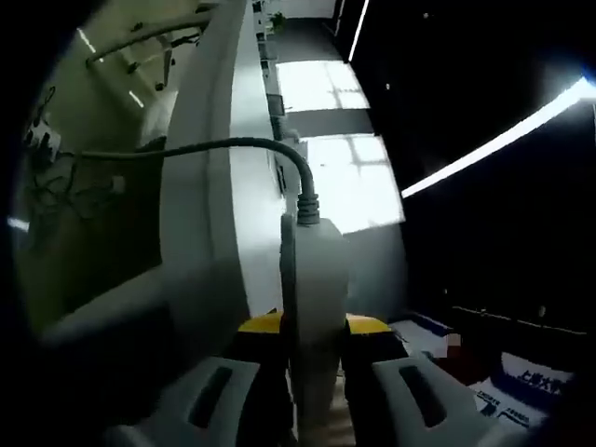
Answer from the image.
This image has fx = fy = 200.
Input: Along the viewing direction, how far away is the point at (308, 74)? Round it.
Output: Around 337 centimetres
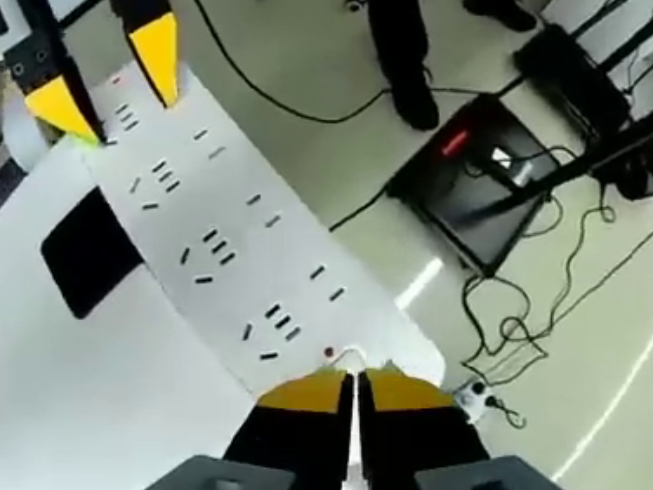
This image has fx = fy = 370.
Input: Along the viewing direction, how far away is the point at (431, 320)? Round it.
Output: Around 93 centimetres
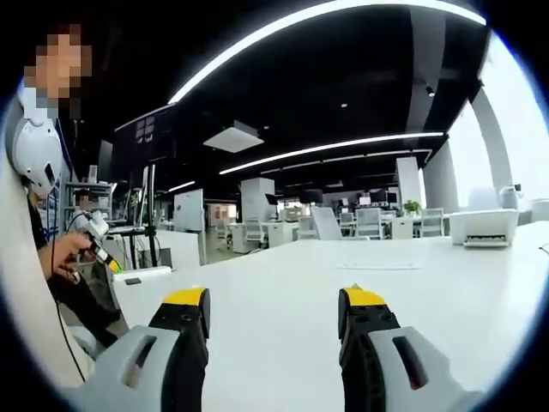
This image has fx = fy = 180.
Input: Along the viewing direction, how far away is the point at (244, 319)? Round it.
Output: Around 28 centimetres
